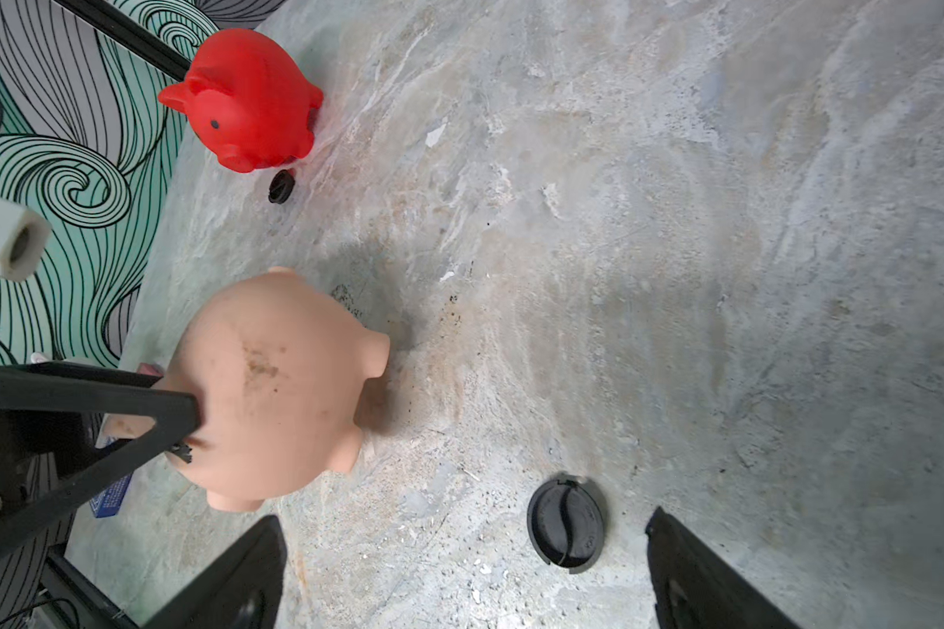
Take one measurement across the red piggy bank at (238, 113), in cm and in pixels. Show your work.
Real size: about 11.2 cm
Opposite edges: (206, 146), (293, 61)
Size in the image = sqrt((293 - 206)^2 + (146 - 61)^2) = 122 px
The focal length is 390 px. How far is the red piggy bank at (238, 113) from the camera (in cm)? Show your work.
Depth = focal length * real size / size in the image = 390 * 11.2 / 122 = 35.8 cm
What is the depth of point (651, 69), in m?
0.224
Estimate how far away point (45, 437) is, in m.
0.157
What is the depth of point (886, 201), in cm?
15.7
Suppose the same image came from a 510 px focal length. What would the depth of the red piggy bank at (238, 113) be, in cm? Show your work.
Depth = focal length * real size / size in the image = 510 * 11.2 / 122 = 46.8 cm
